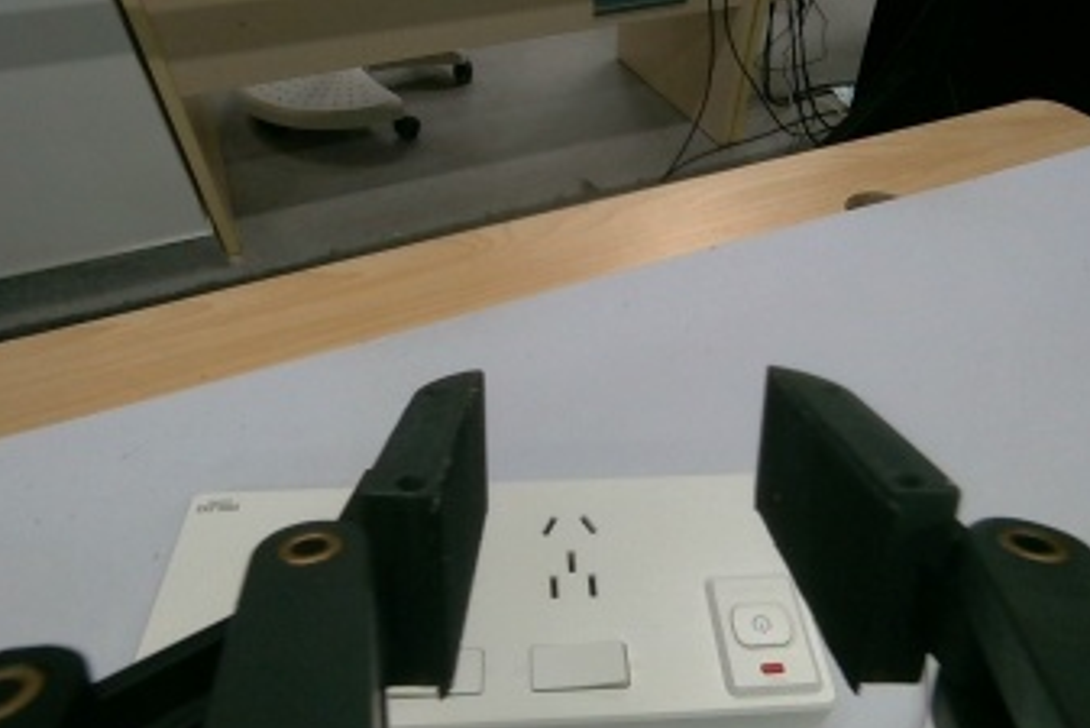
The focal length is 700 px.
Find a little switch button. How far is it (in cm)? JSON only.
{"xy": [570, 668], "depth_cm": 21.2}
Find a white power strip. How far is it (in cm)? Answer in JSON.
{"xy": [642, 642], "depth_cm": 21.8}
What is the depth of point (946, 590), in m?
0.073
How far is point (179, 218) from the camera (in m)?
1.314
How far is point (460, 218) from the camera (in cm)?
146.4
